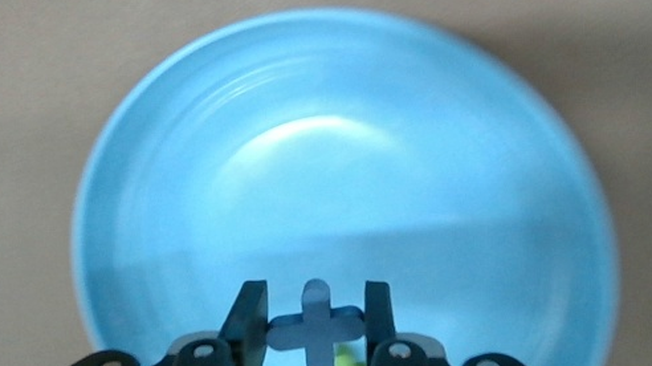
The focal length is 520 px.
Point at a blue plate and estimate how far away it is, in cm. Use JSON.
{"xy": [343, 146], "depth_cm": 19.8}
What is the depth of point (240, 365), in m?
0.12
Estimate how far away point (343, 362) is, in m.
0.21
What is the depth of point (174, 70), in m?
0.18
